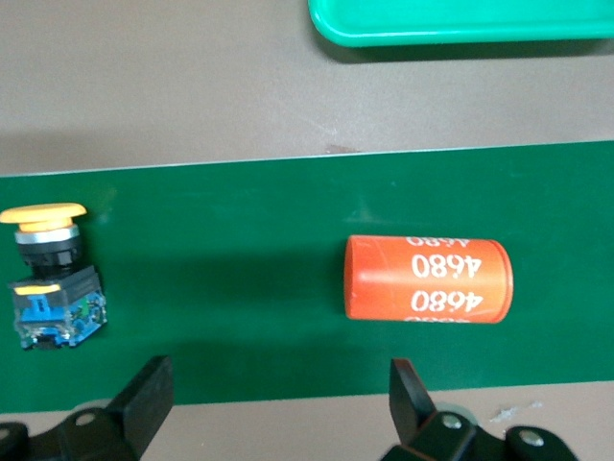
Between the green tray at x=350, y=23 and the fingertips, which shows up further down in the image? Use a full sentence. In the image, the fingertips appear further down.
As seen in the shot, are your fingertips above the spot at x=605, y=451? Yes.
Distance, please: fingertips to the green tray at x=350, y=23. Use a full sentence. Measured from the fingertips, the green tray at x=350, y=23 is 24.2cm away.
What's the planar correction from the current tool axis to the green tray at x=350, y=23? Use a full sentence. The alignment correction needed for the green tray at x=350, y=23 in gripper coordinates is 4.2cm right and 19.9cm up.
